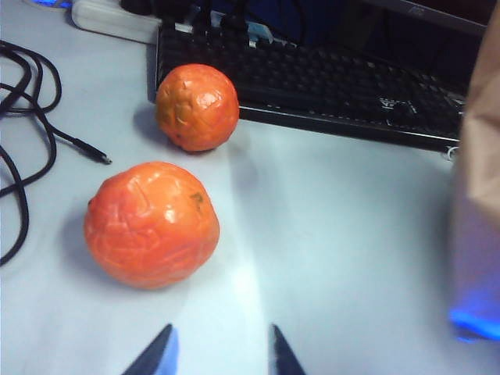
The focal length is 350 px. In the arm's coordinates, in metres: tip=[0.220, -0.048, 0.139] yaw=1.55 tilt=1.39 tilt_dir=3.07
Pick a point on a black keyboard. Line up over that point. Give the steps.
Black keyboard: at (328, 77)
Going straight down, the gripper lands: below the picture
Gap right in the picture ≈ 0.121 m
Gap up in the picture ≈ 0.401 m
Picture right, in the arm's axes = (cos(yaw), sin(yaw)) = (cos(1.55), sin(1.55)) = (0.021, 1.000)
Picture up, in the arm's axes = (-sin(yaw), cos(yaw)) = (-1.000, 0.021)
Move = gap right × picture right + gap up × picture up = 0.121 × (0.021, 1.000) + 0.401 × (-1.000, 0.021) = (-0.398, 0.129) m
New position = tip + move = (0.220, -0.048) + (-0.398, 0.129) = (-0.178, 0.081) m
Distance to move = √((-0.398)² + 0.129²) = 0.418 m
Already lined up (within 0.02 m)? 0.418 ≥ 0.02, so no
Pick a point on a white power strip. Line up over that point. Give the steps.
White power strip: at (117, 19)
Going straight down, the gripper lands: below the picture
Gap right in the picture ≈ -0.150 m
Gap up in the picture ≈ 0.413 m
Picture right, in the arm's axes = (cos(yaw), sin(yaw)) = (cos(1.55), sin(1.55)) = (0.021, 1.000)
Picture up, in the arm's axes = (-sin(yaw), cos(yaw)) = (-1.000, 0.021)
Move = gap right × picture right + gap up × picture up = -0.150 × (0.021, 1.000) + 0.413 × (-1.000, 0.021) = (-0.416, -0.141) m
New position = tip + move = (0.220, -0.048) + (-0.416, -0.141) = (-0.196, -0.189) m
Distance to move = √((-0.416)² + (-0.141)²) = 0.439 m
Already lined up (within 0.02 m)? 0.439 ≥ 0.02, so no
